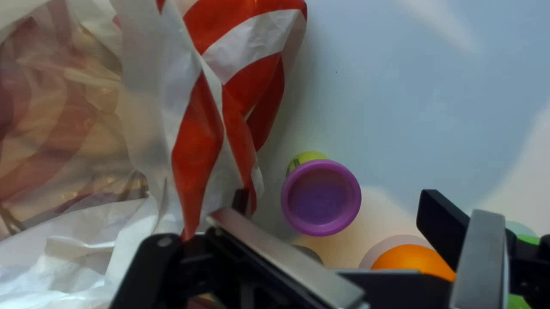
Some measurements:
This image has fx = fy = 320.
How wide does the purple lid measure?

Probably around 2.0 in.

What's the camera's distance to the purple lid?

Approximately 7.6 in.

